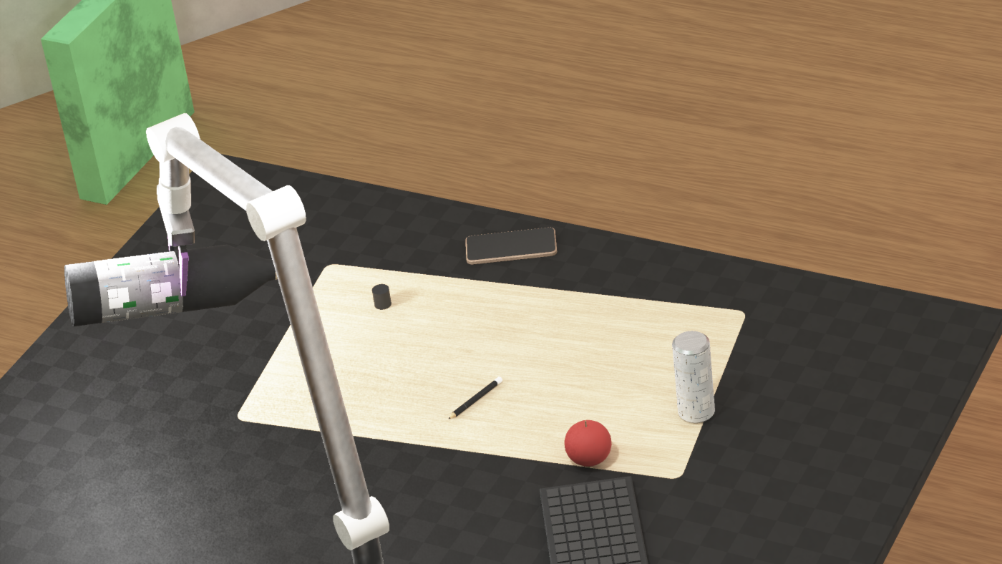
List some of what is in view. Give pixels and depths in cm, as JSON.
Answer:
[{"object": "can", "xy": [693, 376], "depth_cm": 388.4}, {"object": "phone", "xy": [511, 245], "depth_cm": 431.5}]

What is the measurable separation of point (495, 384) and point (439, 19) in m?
2.458

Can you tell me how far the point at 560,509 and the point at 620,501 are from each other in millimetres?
83

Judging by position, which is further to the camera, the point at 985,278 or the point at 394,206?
the point at 985,278

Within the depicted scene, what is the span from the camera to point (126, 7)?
5.839m

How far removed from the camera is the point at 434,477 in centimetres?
390.8

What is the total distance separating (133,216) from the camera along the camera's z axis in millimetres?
5879

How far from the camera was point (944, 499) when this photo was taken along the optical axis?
4909 millimetres

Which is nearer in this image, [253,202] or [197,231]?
[253,202]

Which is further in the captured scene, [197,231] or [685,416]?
[197,231]

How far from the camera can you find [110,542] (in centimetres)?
387.1

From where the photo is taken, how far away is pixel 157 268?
3.890m

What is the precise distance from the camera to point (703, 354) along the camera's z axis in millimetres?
3866

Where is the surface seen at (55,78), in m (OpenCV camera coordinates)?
(-0.933, -0.426, 5.751)

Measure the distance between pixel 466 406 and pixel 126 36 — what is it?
211.3 centimetres

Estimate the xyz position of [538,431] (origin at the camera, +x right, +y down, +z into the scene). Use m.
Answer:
(0.054, 0.216, 3.963)

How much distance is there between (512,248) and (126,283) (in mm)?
702

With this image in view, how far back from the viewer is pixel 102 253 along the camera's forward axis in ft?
18.971
